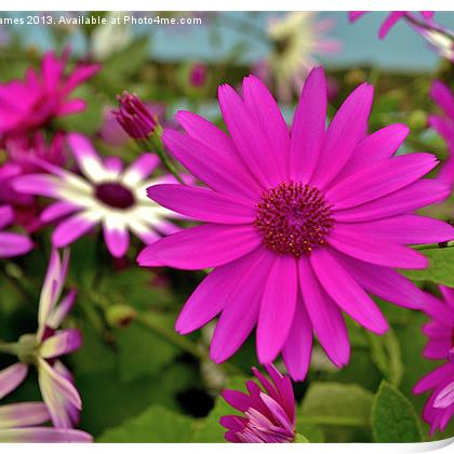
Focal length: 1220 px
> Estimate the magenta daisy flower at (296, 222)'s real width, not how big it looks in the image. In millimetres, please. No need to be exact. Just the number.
61
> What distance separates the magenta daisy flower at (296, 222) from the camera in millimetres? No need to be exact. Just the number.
239
